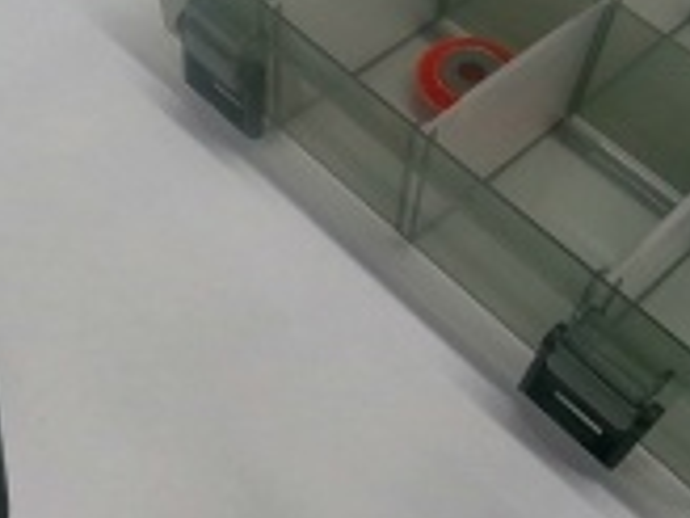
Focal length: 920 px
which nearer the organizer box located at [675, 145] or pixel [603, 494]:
pixel [603, 494]
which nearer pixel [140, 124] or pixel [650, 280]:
pixel [650, 280]
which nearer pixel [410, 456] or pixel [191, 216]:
pixel [410, 456]
